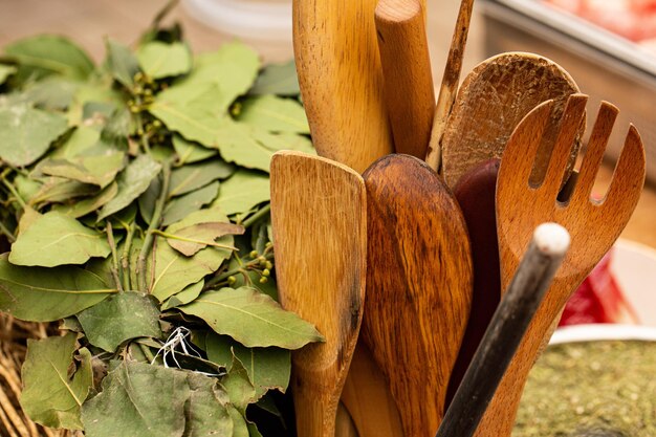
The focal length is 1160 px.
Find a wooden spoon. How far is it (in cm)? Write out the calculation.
Position in the image: (482, 259)
Opposite edges: (449, 403), (486, 160)
Size in the image = √((486 − 449)² + (403 − 160)²) = 246 px
Real size ≈ 14.9 cm
Distance = focal length × real size / size in the image = 1160 × 14.9 / 246 = 70.3 cm
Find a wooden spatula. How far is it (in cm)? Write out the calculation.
Position in the image: (502, 110)
Opposite edges: (441, 167), (558, 65)
Size in the image = √((558 − 441)² + (167 − 65)²) = 155 px
Real size ≈ 9.3 cm
Distance = focal length × real size / size in the image = 1160 × 9.3 / 155 = 69.6 cm
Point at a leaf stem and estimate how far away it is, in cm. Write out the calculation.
Position in the image: (153, 226)
Opposite edges: (139, 288), (169, 162)
Size in the image = √((169 − 139)² + (288 − 162)²) = 130 px
Real size ≈ 8.7 cm
Distance = focal length × real size / size in the image = 1160 × 8.7 / 130 = 77.6 cm
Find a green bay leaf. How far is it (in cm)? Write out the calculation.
Position in the image: (252, 319)
Opposite edges: (180, 307), (322, 340)
Size in the image = √((322 − 180)² + (340 − 307)²) = 146 px
Real size ≈ 9.0 cm
Distance = focal length × real size / size in the image = 1160 × 9.0 / 146 = 71.5 cm
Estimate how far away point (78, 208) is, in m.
0.81
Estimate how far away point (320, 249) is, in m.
0.69
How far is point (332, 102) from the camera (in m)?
0.70
